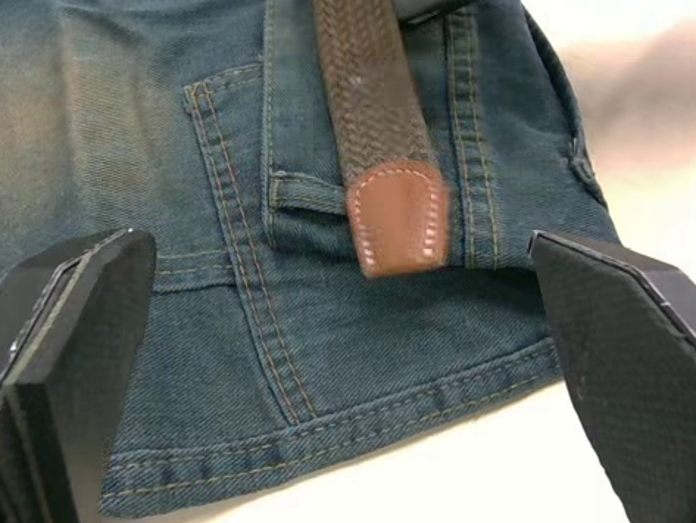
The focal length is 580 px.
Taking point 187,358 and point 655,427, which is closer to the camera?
point 655,427

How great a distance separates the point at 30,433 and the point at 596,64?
0.263 metres

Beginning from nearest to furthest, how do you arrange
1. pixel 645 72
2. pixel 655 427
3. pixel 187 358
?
pixel 655 427
pixel 187 358
pixel 645 72

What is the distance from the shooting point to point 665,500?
0.238 ft

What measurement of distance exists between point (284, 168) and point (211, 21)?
7.0cm

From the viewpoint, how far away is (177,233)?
192 mm

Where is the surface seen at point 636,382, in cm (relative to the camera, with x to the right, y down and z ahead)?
(3.6, 1.5, 7.6)

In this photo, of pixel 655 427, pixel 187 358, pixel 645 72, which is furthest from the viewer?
pixel 645 72

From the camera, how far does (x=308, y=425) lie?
19.0cm

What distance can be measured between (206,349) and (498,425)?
0.102 m

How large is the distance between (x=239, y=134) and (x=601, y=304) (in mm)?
152

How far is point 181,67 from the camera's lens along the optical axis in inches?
8.18

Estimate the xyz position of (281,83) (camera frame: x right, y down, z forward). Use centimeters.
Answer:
(-2.4, -6.5, 20.7)

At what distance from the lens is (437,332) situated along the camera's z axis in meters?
0.202

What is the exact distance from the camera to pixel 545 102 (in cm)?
21.5

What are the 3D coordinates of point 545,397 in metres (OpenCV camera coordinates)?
(0.068, 0.047, 0.208)

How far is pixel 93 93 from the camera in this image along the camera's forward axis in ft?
0.651

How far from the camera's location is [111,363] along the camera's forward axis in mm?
76

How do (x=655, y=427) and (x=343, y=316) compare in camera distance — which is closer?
(x=655, y=427)

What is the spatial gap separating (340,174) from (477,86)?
0.065 meters

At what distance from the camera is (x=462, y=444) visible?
0.203 m

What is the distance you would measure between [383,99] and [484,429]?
0.385ft
